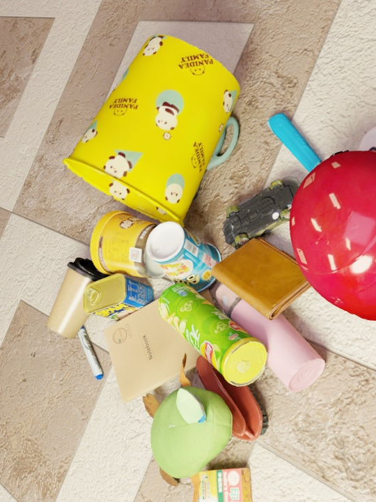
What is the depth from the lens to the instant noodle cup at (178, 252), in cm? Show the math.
Edge pixels: (147, 237), (215, 279)
Actual size parallel to the image plane ≈ 13.2 cm
Size in the image = sqrt((215 - 147)^2 + (279 - 237)^2) = 80 px
Focal length ≈ 640 px
Depth = focal length * actual size / size in the image = 640 * 13.2 / 80 = 105.6 cm
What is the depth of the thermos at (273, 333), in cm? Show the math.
Edge pixels: (217, 282), (310, 385)
Actual size parallel to the image plane ≈ 20.7 cm
Size in the image = sqrt((310 - 217)^2 + (385 - 282)^2) = 139 px
Depth = focal length * actual size / size in the image = 640 * 20.7 / 139 = 95.3 cm
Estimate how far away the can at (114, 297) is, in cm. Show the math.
Edge pixels: (84, 310), (150, 286)
Actual size parallel to the image plane ≈ 12.5 cm
Size in the image = sqrt((150 - 84)^2 + (310 - 286)^2) = 70 px
Depth = focal length * actual size / size in the image = 640 * 12.5 / 70 = 114.3 cm
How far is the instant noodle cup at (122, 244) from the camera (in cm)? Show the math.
Edge pixels: (95, 267), (159, 267)
Actual size parallel to the image plane ≈ 11.4 cm
Size in the image = 159 - 95 = 64 px
Depth = focal length * actual size / size in the image = 640 * 11.4 / 64 = 114.0 cm
